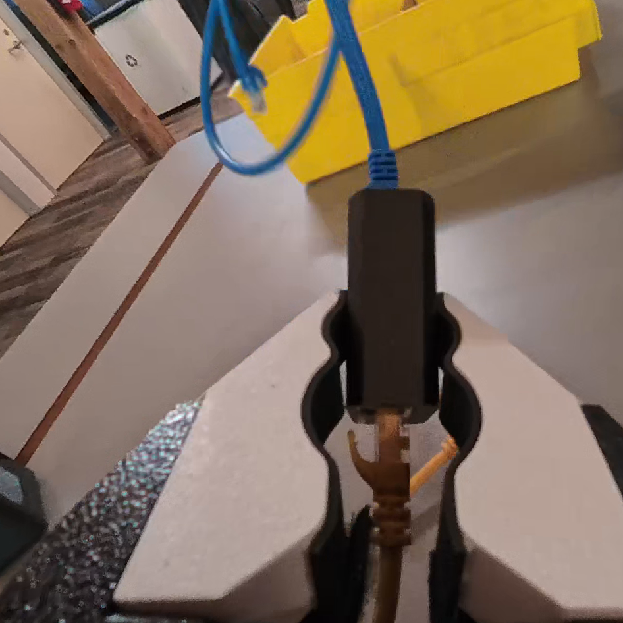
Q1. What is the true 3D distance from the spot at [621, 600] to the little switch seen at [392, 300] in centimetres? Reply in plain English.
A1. 7.4 centimetres or so.

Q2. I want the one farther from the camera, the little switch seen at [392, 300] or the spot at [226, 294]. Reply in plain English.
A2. I'd go with the spot at [226, 294].

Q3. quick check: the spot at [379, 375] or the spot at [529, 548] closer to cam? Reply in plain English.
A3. That's the spot at [529, 548].

